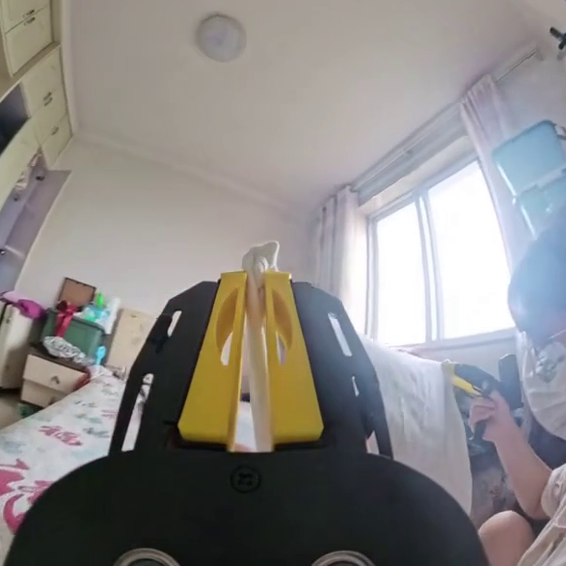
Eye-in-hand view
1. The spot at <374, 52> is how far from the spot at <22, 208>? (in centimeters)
457.9 cm.
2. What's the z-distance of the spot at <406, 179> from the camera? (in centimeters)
330.2 cm.
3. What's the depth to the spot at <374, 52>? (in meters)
2.116 m.
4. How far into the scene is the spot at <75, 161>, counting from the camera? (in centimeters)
292.5 cm.
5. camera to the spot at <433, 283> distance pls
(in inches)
111.6 in.
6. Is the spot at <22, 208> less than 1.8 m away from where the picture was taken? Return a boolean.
False
